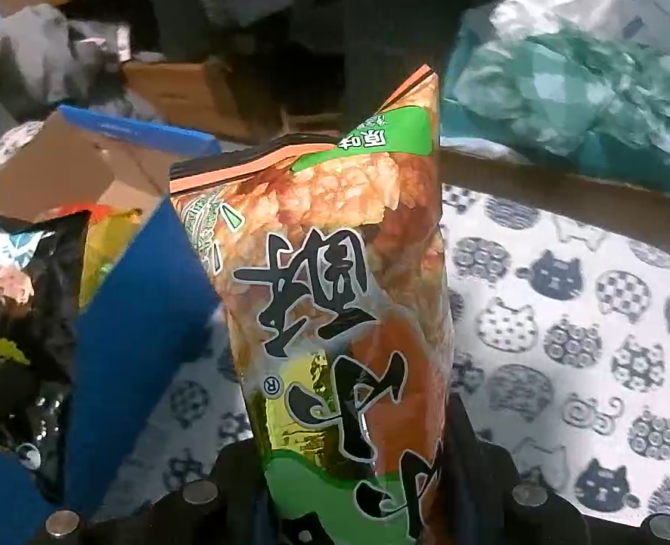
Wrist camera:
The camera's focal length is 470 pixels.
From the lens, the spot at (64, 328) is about 0.139 m away.
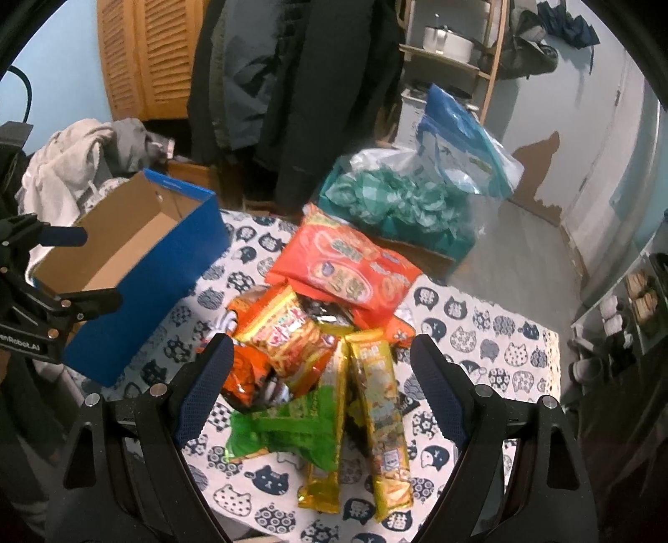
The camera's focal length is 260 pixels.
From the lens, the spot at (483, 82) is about 0.589 m away.
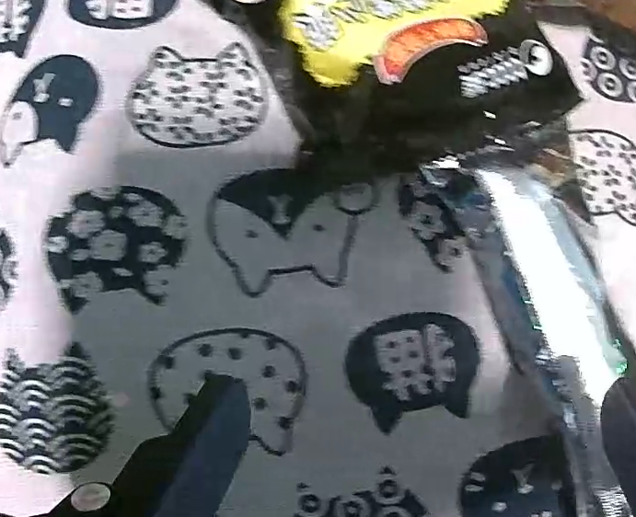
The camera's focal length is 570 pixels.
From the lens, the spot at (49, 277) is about 0.146 m away.
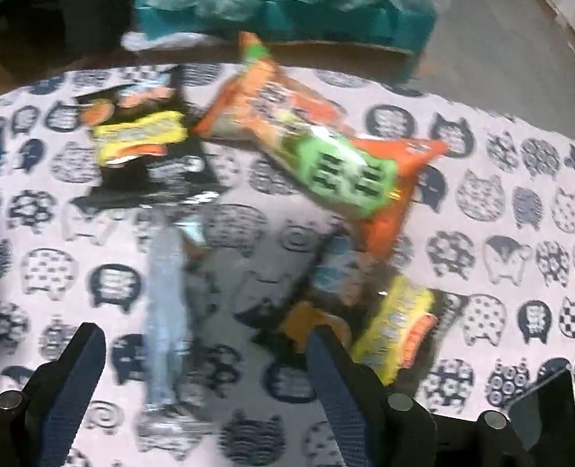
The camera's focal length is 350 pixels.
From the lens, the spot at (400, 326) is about 0.184 m away.
